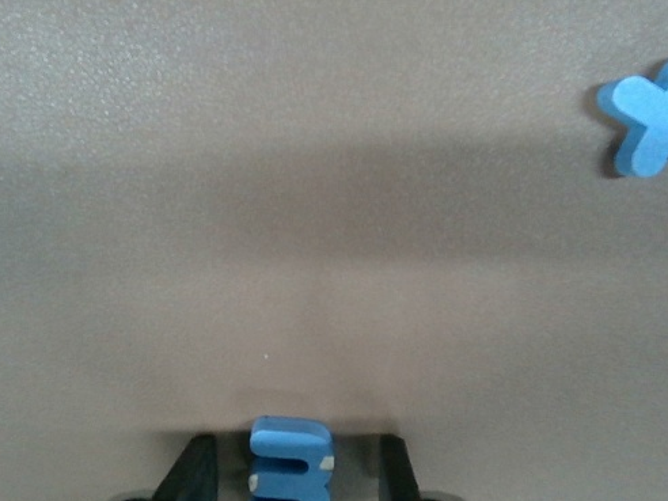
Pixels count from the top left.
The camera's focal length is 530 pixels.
the small blue letter at (289, 479) → the point at (124, 219) length: 8.5 centimeters
the small blue letter at (289, 479) distance to camera: 14.6 centimeters
the point at (235, 56) distance to camera: 12.7 centimeters
the point at (535, 171) camera range: 13.4 centimeters
